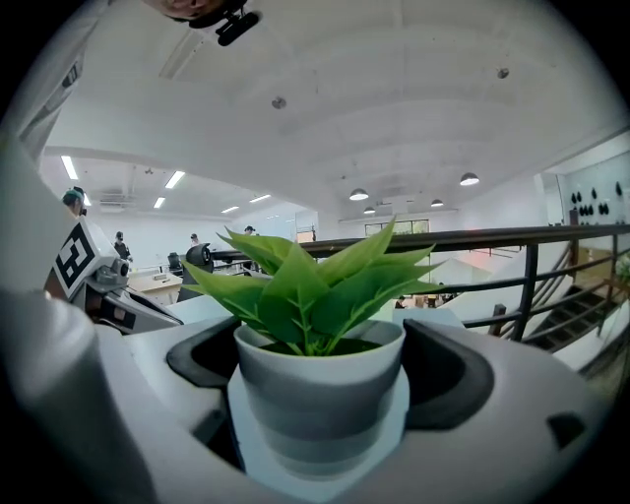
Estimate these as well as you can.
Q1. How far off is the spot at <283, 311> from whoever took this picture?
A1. 2.9 in

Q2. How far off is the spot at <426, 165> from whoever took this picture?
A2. 147.1 in

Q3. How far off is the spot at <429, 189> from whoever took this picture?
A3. 197.6 in

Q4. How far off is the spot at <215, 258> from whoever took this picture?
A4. 39.7 in

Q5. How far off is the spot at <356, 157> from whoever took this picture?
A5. 150.1 in

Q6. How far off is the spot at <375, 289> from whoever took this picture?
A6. 3.0 in

